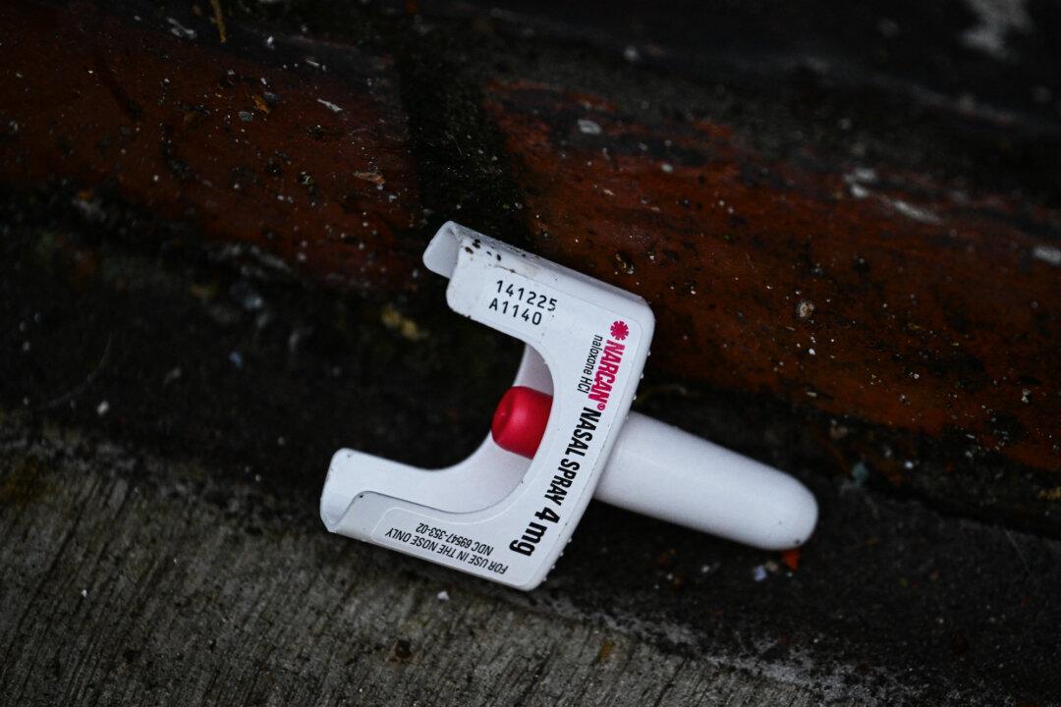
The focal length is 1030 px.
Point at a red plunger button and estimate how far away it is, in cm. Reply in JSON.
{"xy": [521, 420], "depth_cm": 14.4}
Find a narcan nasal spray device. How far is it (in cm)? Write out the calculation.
Location: (554, 438)
Edge pixels: (342, 451), (812, 497)
Size in pixels = √((812 − 342)² + (497 − 451)²) = 472 px
Actual size ≈ 6.6 cm
Distance = focal length × actual size / size in pixels = 1030 × 6.6 / 472 = 14.4 cm
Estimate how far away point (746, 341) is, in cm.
15.5
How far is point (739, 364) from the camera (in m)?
0.159
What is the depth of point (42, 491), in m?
0.158
